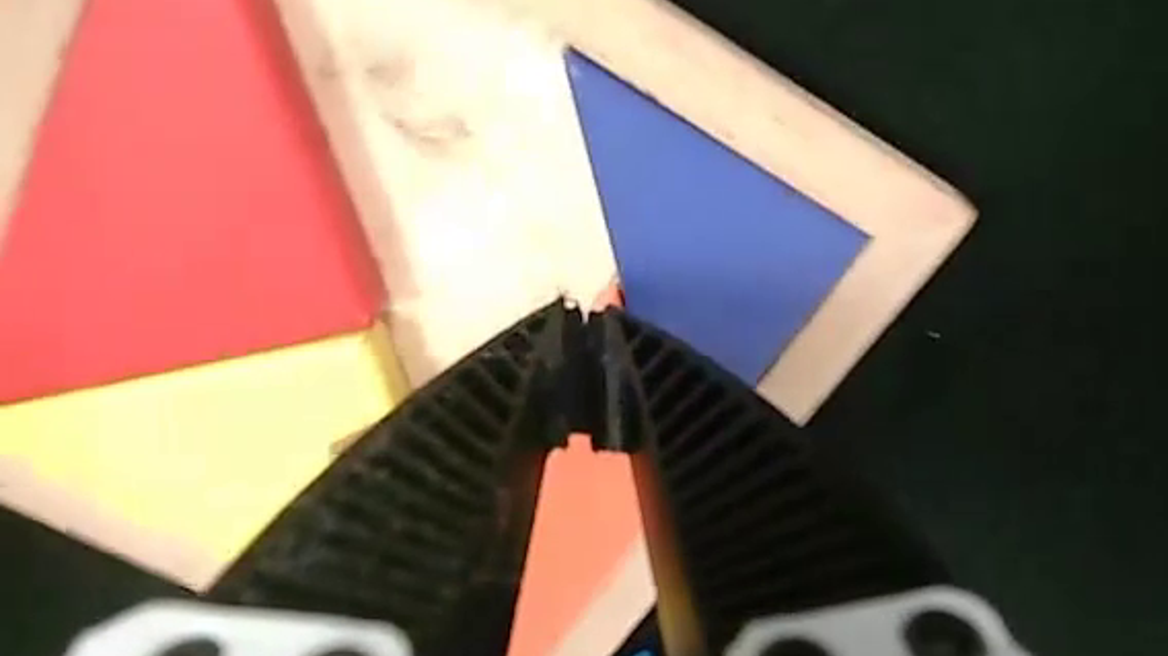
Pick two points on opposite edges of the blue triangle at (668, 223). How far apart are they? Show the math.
Real size ≈ 2.6 cm
Edges: (625, 292), (719, 144)
Apparent size = √((719 - 625)² + (292 - 144)²) = 175 px
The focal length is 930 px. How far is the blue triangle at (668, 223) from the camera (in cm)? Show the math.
Distance from the camera = focal length · real size / apparent size = 930 · 2.6 / 175 = 13.8 cm
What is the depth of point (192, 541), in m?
0.151
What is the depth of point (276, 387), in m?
0.140
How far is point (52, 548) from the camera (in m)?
0.155
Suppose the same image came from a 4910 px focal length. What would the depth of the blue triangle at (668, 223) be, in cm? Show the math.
Distance from the camera = focal length · real size / apparent size = 4910 · 2.6 / 175 = 72.9 cm
